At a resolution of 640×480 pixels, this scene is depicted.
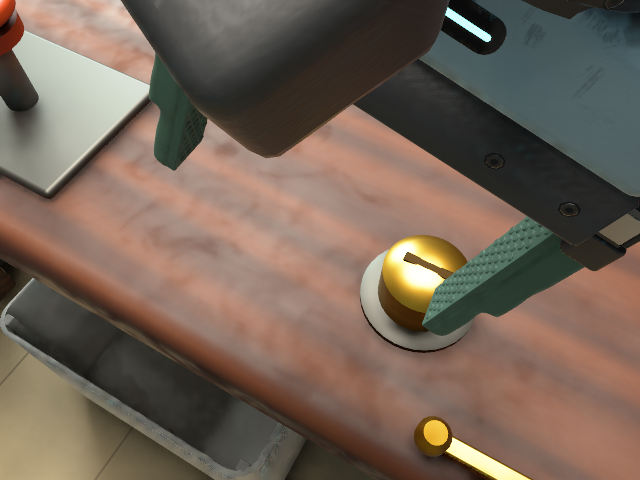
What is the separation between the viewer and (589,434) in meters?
0.277

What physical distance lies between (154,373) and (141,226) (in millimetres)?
888

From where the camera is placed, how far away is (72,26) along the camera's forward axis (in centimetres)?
44.3

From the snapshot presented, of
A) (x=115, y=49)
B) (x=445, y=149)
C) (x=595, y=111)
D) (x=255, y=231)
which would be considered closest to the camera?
(x=595, y=111)

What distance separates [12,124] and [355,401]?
299 mm

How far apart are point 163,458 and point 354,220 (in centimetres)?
90.9

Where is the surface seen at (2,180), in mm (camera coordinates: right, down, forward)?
(-212, -40, 359)

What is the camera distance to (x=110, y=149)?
374 millimetres

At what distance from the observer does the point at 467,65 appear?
109 millimetres

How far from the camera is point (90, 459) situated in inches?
41.89

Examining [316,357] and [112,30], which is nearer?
[316,357]

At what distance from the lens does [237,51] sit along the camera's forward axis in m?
0.036

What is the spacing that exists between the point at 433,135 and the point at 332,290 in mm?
202

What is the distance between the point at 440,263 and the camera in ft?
0.938

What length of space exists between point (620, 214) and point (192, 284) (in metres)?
0.248

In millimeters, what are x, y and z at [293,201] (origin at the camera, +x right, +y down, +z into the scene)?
(-17, -25, 353)

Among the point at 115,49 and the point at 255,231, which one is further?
the point at 115,49

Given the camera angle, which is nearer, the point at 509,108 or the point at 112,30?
the point at 509,108

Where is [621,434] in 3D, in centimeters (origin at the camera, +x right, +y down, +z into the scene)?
(15.5, 10.0, 27.8)

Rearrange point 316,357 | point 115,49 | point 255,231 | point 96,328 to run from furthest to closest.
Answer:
point 96,328, point 115,49, point 255,231, point 316,357

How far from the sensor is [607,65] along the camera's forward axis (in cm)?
9.7

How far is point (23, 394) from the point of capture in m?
1.129

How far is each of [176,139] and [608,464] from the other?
25.7 cm
